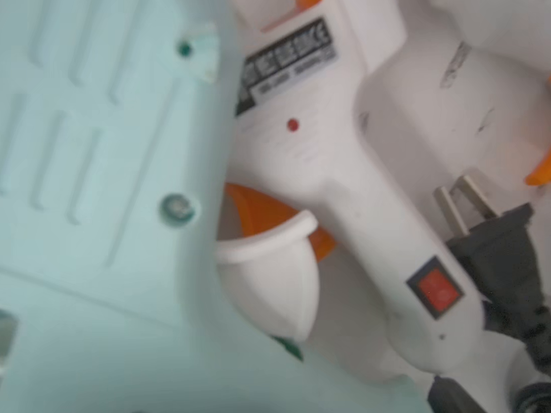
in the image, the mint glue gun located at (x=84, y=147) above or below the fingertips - Above.
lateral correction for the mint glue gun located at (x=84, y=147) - 3 cm left.
